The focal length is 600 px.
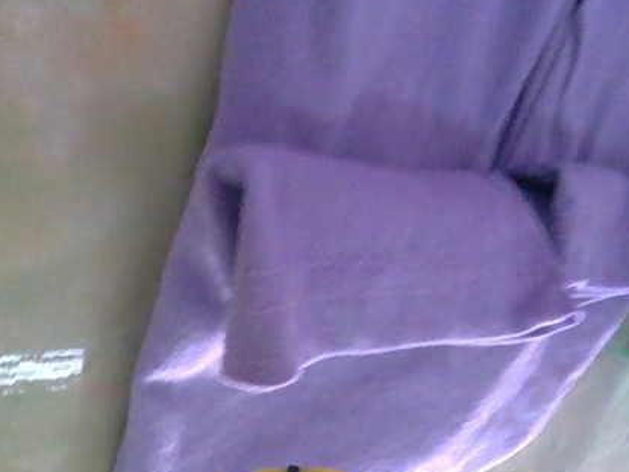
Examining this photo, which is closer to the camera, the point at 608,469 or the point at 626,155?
the point at 626,155

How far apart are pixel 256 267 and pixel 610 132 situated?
17.6 cm

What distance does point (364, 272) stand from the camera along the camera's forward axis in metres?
0.124

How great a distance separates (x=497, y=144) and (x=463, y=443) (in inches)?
4.14

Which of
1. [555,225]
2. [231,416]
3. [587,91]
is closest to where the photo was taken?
[231,416]

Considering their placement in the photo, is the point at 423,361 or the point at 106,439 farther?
the point at 423,361

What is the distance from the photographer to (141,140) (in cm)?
11.3

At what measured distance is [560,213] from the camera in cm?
17.8

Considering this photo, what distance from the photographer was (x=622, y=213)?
7.82 inches

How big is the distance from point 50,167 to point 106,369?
1.88 inches

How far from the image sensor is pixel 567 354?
24.1cm

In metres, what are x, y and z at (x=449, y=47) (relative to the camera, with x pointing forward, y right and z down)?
(0.159, 0.035, -0.048)

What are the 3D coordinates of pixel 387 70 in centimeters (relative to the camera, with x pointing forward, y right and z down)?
(14.8, 1.7, -4.0)

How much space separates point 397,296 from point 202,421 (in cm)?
5.7

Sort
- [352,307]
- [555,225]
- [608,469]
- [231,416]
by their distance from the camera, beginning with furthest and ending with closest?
1. [608,469]
2. [555,225]
3. [231,416]
4. [352,307]

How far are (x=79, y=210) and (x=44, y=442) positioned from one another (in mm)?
53

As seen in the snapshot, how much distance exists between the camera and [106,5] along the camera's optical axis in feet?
0.328

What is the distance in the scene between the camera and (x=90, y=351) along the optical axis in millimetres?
123

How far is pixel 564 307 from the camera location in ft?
0.513

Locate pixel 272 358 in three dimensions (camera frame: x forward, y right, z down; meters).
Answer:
(0.104, -0.008, 0.022)

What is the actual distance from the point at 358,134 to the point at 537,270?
6.0cm

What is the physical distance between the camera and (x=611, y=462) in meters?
0.491
